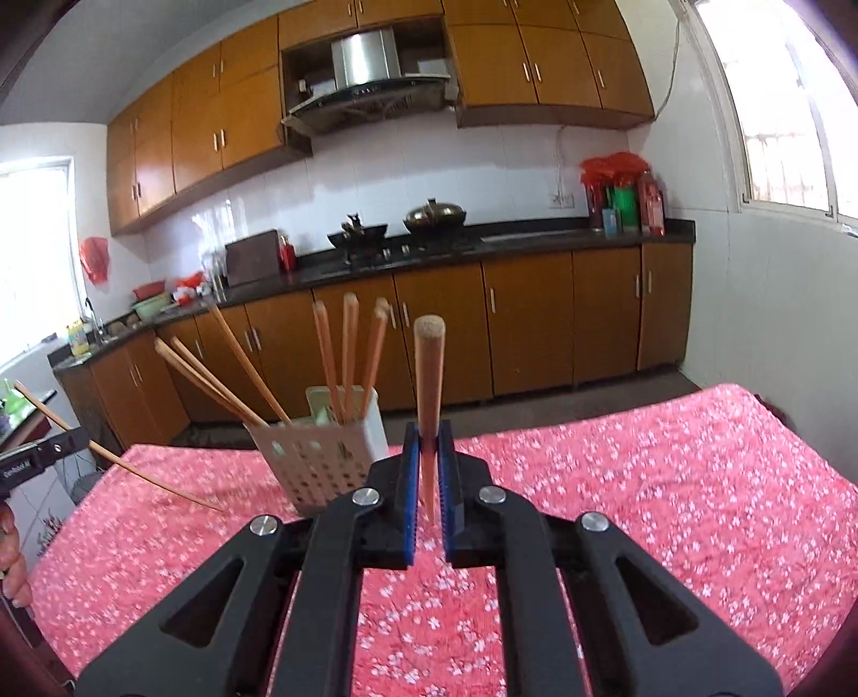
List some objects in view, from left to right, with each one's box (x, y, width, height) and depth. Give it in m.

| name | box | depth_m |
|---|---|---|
| wooden cabinet | [246, 291, 79, 127] | 1.495 |
| range hood | [283, 28, 167, 108] | 1.155 |
| wooden cabinet | [313, 276, 103, 135] | 1.592 |
| wooden cabinet | [395, 264, 97, 140] | 1.417 |
| wooden cabinet | [483, 253, 90, 143] | 1.412 |
| wooden cabinet | [573, 247, 68, 136] | 1.370 |
| wooden cabinet | [638, 244, 55, 125] | 1.321 |

